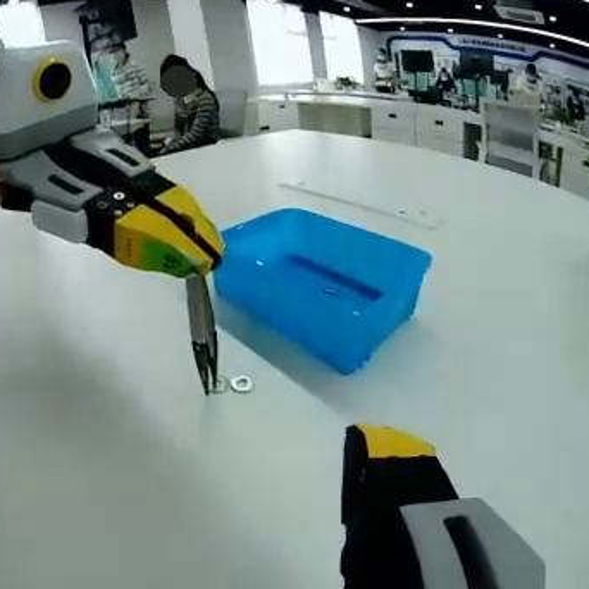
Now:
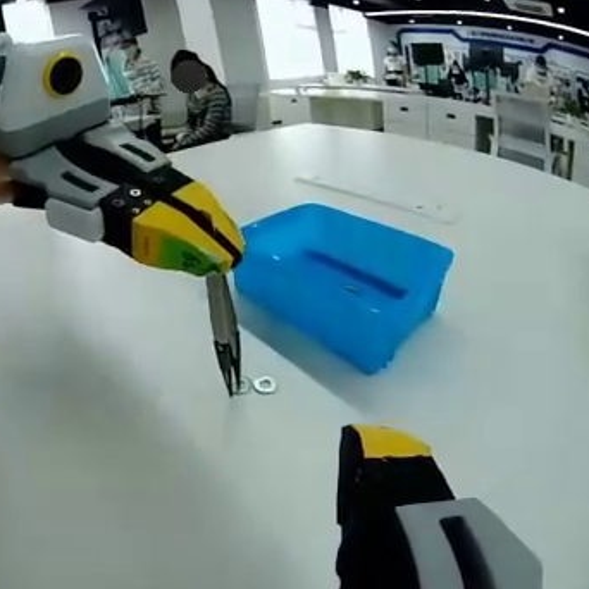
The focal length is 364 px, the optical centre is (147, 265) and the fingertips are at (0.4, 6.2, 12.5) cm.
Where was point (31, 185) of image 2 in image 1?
[19, 187]
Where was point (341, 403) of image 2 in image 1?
[319, 403]
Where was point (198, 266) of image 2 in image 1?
[179, 267]
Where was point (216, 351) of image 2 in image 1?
[194, 350]
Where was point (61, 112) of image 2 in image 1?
[49, 117]
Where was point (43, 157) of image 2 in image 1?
[31, 160]
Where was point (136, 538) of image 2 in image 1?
[118, 533]
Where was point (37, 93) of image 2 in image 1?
[26, 97]
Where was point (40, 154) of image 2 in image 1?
[28, 157]
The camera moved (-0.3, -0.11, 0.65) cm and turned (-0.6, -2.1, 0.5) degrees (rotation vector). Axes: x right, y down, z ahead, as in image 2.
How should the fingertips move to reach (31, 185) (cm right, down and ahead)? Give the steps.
Match in image 1: (19, 187)
Lens distortion: small
Without the rotation = (19, 187) rotated by (0.6, 2.1, -0.5) degrees = (33, 185)
Parallax in x = 33 - 31 = 2 px, too small to triangulate
Depth ≈ 19.3 cm
Right of the camera ≈ -6.5 cm
Down from the camera ≈ -4.5 cm
Offset = (right, down, depth) - fingertips = (-6.5, -4.5, 19.3) - (0.4, 6.2, 12.5) = (-6.9, -10.7, 6.8) cm
If I closed now, would that point be between the fingertips? no
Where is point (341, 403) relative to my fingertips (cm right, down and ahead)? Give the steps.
Match in image 1: (319, 403)
Lens distortion: too large to triangulate
Depth ≈ 18.8 cm
Right of the camera ≈ 11.8 cm
Down from the camera ≈ 8.5 cm
Offset = (right, down, depth) - fingertips = (11.8, 8.5, 18.8) - (0.4, 6.2, 12.5) = (11.4, 2.3, 6.3) cm
If I closed now, would that point be between the fingertips? no
